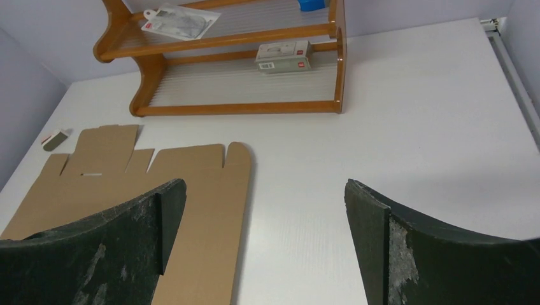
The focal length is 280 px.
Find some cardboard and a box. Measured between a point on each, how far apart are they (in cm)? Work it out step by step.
Cardboard: pixel (85, 183), depth ≈ 60.2 cm
Box: pixel (282, 57), depth ≈ 56.9 cm
Offset in the image plane ≈ 50.8 cm
Depth offset = 60.2 − 56.9 = 3.3 cm
Total distance = √(offset in the image plane² + depth offset²) = √(50.8² + 3.3²) = 50.9 cm
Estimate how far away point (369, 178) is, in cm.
43.8
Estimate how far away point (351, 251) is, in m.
0.389
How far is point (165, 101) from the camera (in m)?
0.673
